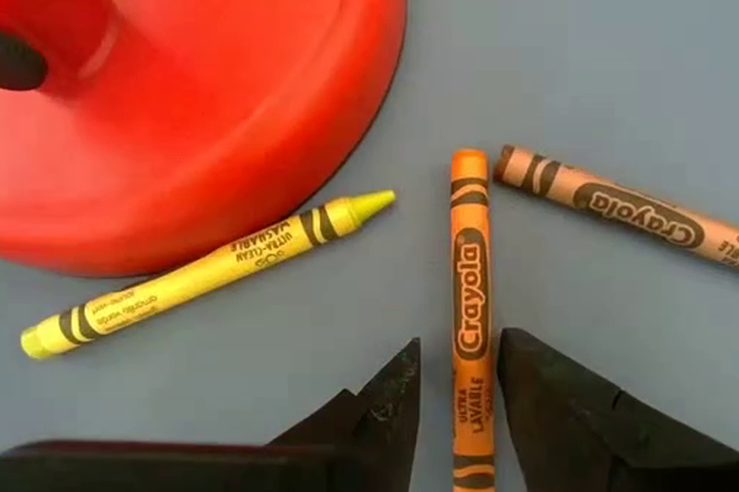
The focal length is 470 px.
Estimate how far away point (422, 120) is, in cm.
10.9
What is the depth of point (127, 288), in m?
0.106
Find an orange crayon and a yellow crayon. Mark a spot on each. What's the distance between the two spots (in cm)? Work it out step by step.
Orange crayon: at (469, 278), depth ≈ 9.5 cm
Yellow crayon: at (208, 273), depth ≈ 10.2 cm
Gap in the image plane ≈ 5.5 cm
Depth gap = 10.2 − 9.5 = 0.7 cm
Total distance = √(gap in the image plane² + depth gap²) = √(5.5² + 0.7²) = 5.5 cm
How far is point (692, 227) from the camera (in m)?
0.095
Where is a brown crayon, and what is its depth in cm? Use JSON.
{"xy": [675, 227], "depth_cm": 9.6}
